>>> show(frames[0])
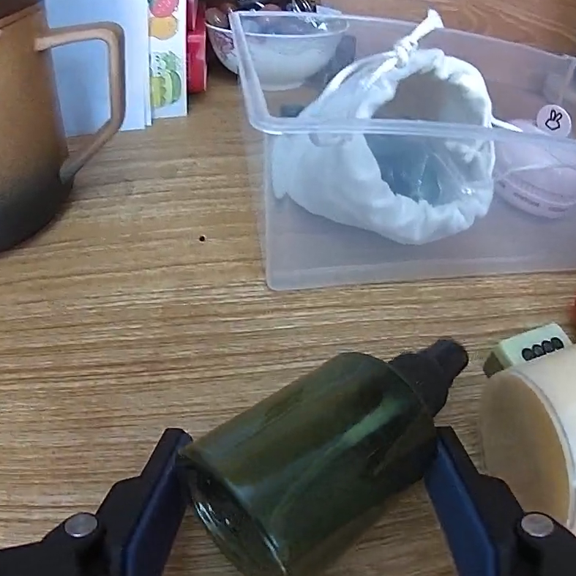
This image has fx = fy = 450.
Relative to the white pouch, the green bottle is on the left in the image.
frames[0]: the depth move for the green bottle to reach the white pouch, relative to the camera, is farther
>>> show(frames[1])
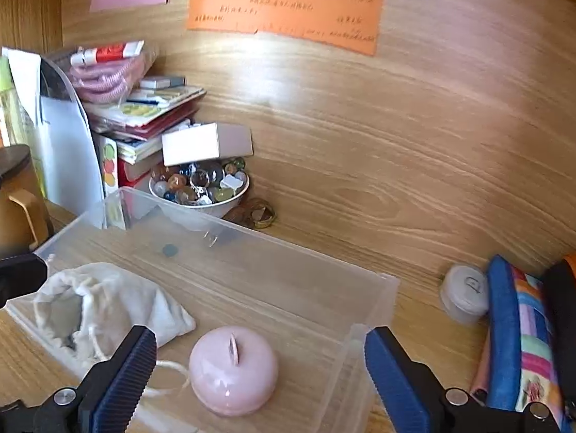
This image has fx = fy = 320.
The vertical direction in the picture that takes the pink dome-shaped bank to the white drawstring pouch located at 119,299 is up.
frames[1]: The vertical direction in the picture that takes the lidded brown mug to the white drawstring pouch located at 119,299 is down.
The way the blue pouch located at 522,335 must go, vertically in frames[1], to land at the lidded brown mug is up.
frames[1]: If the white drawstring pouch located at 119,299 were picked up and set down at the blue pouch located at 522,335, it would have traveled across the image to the right.
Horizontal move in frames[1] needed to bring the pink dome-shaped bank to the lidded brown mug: left.
